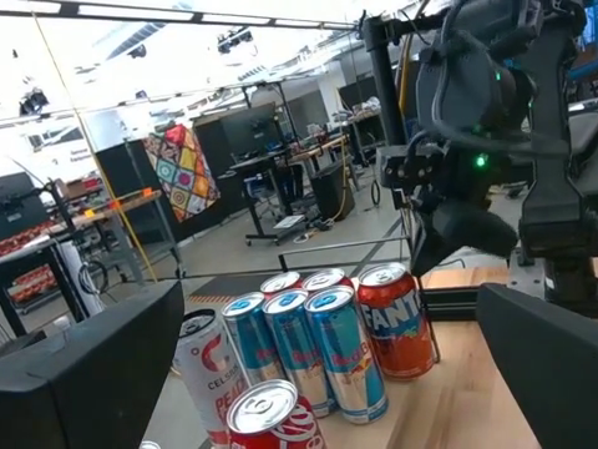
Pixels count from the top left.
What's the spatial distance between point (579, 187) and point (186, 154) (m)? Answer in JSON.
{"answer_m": 5.586}

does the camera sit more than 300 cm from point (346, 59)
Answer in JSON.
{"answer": true}

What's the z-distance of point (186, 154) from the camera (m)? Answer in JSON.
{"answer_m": 5.840}

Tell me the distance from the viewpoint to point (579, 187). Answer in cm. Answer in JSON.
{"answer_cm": 79.0}

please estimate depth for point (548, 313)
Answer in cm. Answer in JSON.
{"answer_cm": 8.4}

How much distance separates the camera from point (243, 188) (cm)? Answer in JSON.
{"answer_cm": 456.1}

